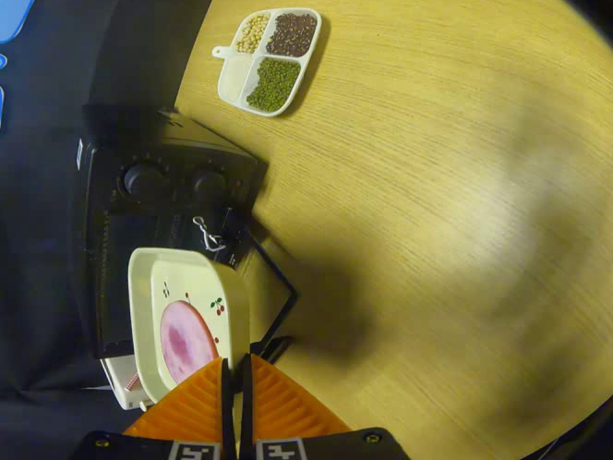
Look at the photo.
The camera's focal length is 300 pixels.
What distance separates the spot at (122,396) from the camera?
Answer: 39.6 centimeters
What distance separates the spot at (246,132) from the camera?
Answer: 34.7 centimeters
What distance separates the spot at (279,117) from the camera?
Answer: 30.6 centimeters
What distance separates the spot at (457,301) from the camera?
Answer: 19.4 centimeters
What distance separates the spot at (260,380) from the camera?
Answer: 11.1 centimeters
